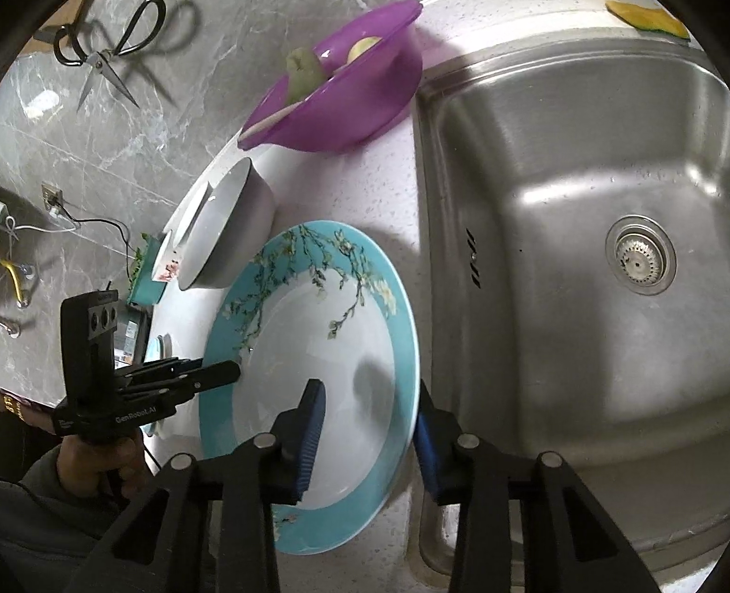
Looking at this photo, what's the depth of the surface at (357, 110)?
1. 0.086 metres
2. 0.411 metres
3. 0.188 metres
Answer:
3
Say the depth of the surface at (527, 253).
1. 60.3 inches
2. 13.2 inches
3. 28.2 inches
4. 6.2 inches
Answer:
2
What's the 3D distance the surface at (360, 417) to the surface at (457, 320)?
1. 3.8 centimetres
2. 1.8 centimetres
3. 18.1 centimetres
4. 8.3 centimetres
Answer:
4
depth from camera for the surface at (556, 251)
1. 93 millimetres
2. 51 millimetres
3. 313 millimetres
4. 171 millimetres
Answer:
3
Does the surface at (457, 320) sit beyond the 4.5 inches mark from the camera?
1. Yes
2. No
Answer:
1
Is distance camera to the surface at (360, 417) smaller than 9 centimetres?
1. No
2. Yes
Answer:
1
